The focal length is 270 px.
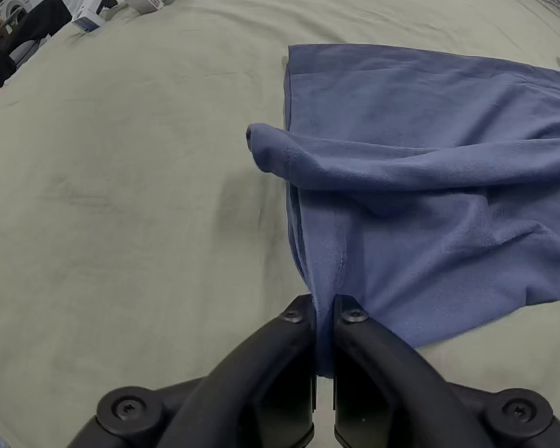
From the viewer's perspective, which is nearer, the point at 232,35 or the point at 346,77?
the point at 346,77

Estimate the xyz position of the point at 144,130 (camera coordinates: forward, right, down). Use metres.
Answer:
(0.221, -0.127, -0.079)

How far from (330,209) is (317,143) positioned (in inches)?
1.80

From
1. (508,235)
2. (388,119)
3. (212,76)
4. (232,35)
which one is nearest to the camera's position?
(508,235)

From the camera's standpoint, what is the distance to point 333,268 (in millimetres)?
128

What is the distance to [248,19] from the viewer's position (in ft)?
1.002

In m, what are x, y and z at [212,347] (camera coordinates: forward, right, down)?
(0.141, -0.038, 0.069)

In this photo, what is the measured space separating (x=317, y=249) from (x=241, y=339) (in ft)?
0.212

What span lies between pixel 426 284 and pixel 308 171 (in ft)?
0.292

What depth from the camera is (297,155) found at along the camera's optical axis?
144 mm

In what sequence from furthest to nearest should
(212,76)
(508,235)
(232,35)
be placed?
1. (232,35)
2. (212,76)
3. (508,235)

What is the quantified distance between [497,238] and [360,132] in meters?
0.120

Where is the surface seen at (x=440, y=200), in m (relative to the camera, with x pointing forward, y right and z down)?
(0.141, 0.094, -0.012)

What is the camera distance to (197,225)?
0.174 meters

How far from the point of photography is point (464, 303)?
0.412 feet

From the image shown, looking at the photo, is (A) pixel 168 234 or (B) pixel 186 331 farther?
(A) pixel 168 234

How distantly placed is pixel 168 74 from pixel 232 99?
106mm

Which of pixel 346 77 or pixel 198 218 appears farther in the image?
pixel 346 77

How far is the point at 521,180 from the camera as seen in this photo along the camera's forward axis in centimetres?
13.4

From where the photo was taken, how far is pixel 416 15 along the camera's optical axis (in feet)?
0.952

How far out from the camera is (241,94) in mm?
227

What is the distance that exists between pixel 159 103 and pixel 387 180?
0.224 metres

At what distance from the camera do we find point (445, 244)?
0.132 meters
